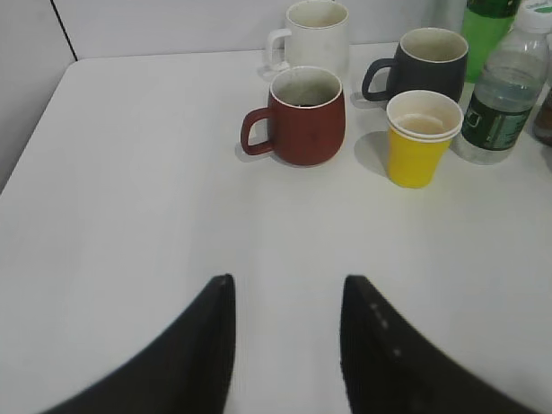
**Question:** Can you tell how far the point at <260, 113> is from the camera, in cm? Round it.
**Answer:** Looks like 47 cm.

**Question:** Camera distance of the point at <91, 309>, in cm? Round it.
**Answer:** Close to 39 cm.

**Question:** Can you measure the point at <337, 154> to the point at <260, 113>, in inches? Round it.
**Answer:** Estimated: 4 in.

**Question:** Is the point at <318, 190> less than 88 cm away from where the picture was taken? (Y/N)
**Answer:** Y

